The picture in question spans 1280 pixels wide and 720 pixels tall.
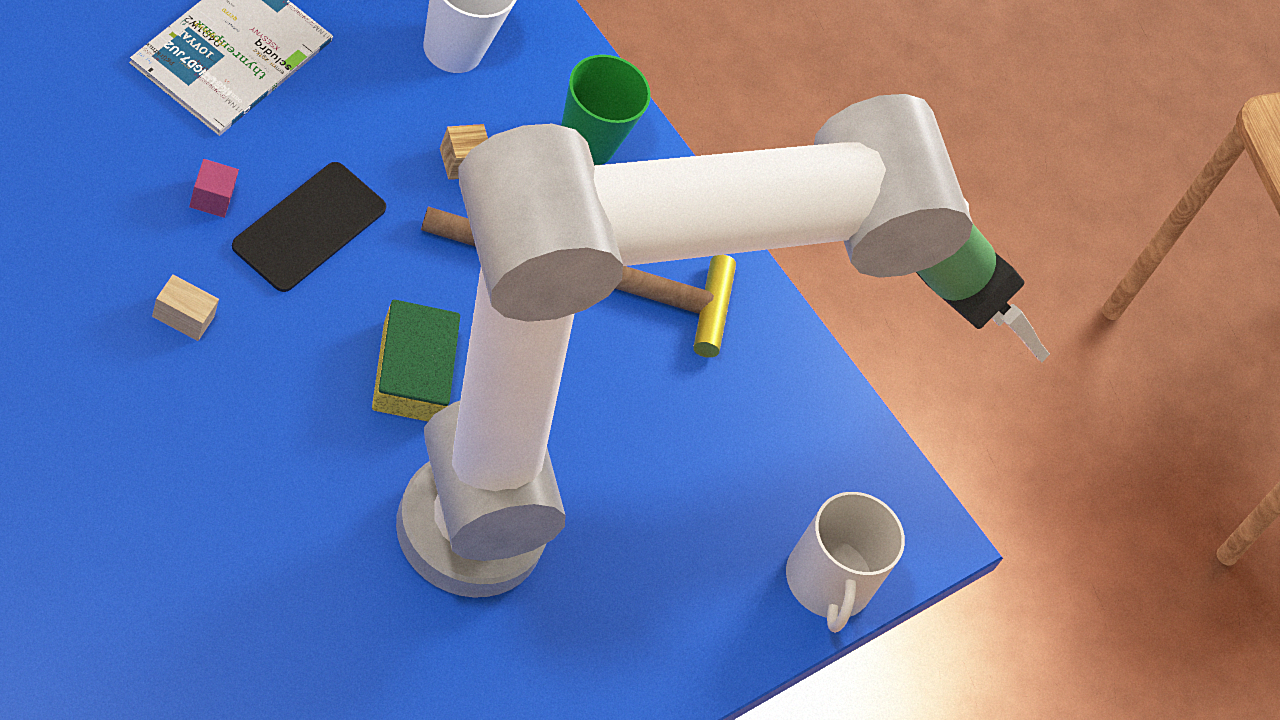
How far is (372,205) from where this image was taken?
299.5cm

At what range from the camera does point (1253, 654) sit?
12.616ft

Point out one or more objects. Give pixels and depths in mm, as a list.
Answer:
- mug (844, 556): 2932 mm
- phone (309, 226): 2963 mm

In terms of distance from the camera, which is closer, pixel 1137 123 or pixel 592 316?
pixel 592 316

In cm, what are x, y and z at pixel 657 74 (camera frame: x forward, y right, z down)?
(408.3, 2.4, -38.7)

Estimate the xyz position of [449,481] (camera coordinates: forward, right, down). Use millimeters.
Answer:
(2713, -172, 109)

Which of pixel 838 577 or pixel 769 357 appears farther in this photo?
pixel 769 357

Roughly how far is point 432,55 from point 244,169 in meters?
0.249

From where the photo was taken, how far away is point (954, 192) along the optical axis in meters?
2.526

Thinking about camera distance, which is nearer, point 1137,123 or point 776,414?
point 776,414

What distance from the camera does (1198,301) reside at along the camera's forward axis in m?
4.125

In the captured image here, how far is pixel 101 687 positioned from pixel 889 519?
2.482 feet

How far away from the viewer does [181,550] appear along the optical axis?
2.752m

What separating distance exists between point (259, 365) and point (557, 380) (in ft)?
1.410

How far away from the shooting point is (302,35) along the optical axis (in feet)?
10.107

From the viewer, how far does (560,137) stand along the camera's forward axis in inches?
93.10

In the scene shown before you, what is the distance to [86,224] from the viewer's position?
2.906 m

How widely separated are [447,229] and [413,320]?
0.132 m
